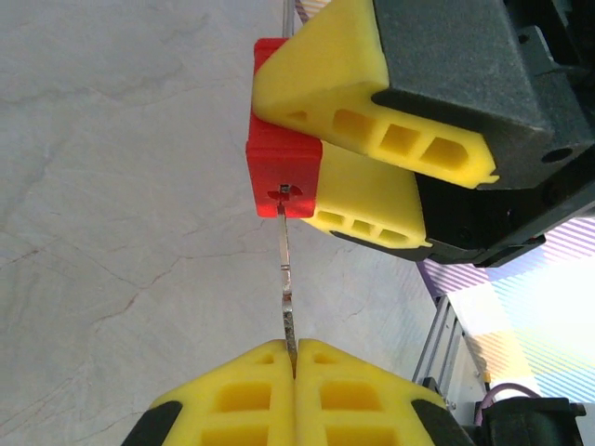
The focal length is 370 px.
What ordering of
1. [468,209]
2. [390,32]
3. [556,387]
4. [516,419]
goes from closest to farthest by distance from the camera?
[390,32]
[468,209]
[516,419]
[556,387]

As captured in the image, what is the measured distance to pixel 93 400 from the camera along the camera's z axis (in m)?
0.17

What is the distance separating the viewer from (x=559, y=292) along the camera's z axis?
553 mm

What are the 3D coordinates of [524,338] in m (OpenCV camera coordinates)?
(0.383, 0.189, 0.595)

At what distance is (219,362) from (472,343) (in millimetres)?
560

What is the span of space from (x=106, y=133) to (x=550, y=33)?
0.23 metres

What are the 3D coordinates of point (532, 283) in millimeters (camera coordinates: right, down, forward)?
(378, 94, 570)

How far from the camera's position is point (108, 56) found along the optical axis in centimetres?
25.0

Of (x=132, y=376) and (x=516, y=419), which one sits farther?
(x=516, y=419)

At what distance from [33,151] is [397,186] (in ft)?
0.61

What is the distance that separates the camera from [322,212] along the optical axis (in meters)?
0.14

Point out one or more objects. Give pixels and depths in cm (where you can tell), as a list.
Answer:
- keyhole [284,193]: 11.4 cm
- thin metal key [287,279]

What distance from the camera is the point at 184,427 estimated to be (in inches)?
2.23

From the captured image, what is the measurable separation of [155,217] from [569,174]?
0.701 feet

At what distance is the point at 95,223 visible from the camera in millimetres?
203

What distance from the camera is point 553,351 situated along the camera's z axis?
0.58 meters

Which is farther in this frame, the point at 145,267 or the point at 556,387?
the point at 556,387

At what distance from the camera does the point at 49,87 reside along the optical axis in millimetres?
210
